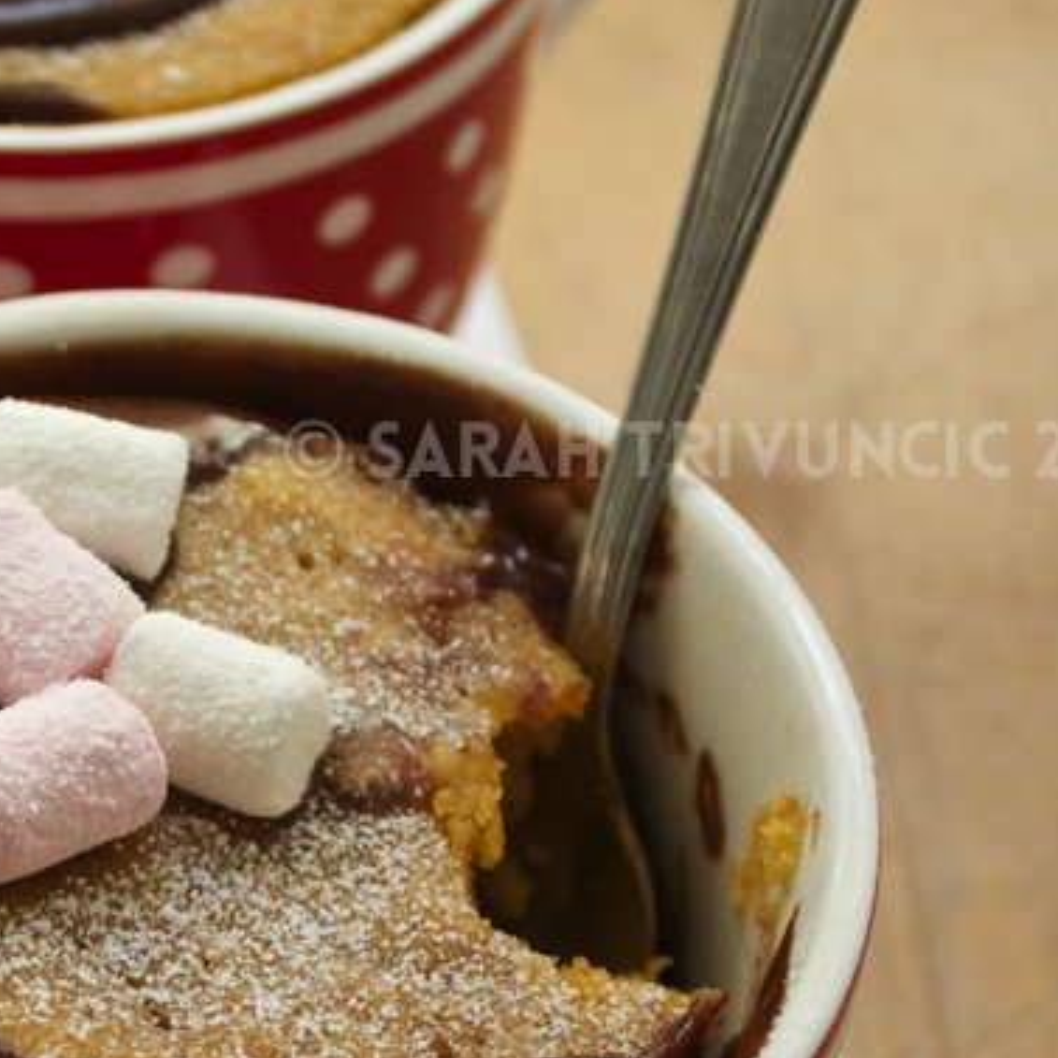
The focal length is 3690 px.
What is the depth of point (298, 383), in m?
0.29
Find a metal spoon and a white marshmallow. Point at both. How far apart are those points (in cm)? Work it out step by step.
Metal spoon: at (789, 21), depth ≈ 26.8 cm
White marshmallow: at (225, 711), depth ≈ 25.6 cm
Difference in the image plane ≈ 6.5 cm
Depth difference = 26.8 - 25.6 = 1.2 cm
Distance = √(difference in the image plane² + depth difference²) = √(6.5² + 1.2²) = 6.6 cm
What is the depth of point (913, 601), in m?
0.39
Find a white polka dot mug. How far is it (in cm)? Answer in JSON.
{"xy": [150, 189], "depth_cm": 31.3}
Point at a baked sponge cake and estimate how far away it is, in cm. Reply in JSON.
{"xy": [158, 941], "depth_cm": 25.2}
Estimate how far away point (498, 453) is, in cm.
28.6
